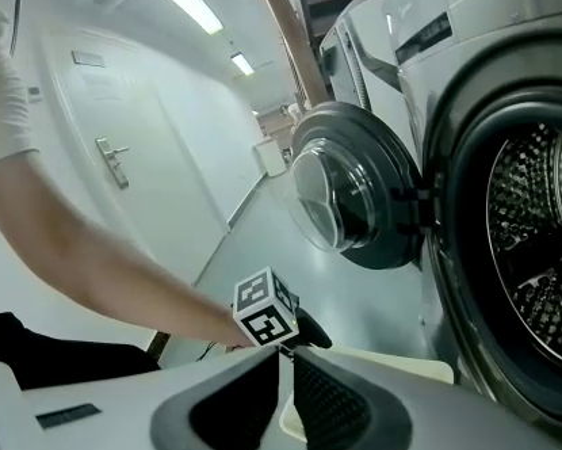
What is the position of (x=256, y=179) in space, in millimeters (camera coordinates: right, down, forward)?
(-462, -864, 3865)

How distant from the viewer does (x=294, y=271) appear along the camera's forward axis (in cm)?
116.8

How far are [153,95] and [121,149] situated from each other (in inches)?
33.78

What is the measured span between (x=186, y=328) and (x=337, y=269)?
35.62 inches

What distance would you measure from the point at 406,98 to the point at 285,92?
5.21 meters

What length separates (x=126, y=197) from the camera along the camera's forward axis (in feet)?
3.56

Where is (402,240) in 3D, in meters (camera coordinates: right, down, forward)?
(0.269, 0.030, 0.410)

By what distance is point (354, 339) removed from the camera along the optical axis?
25.18 inches

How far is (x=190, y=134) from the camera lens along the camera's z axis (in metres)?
2.04

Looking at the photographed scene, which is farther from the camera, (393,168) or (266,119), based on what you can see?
(266,119)

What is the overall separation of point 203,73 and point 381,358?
4.02 meters

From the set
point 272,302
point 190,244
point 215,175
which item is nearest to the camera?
point 272,302

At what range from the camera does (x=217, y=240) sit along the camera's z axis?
1.93 m

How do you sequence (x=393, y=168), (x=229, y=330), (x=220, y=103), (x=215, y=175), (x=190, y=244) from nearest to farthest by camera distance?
(x=229, y=330), (x=393, y=168), (x=190, y=244), (x=215, y=175), (x=220, y=103)

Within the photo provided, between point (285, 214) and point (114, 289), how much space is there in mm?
1897

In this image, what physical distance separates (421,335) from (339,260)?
59.8 centimetres

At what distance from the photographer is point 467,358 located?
264 millimetres

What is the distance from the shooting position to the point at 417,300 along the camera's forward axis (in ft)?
2.18

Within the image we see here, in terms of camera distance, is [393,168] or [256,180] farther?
[256,180]

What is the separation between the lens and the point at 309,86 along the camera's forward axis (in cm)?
146.7

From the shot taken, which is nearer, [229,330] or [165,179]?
[229,330]

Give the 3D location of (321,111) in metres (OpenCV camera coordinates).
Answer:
(0.094, -0.271, 0.458)

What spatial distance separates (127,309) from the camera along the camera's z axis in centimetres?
22.2
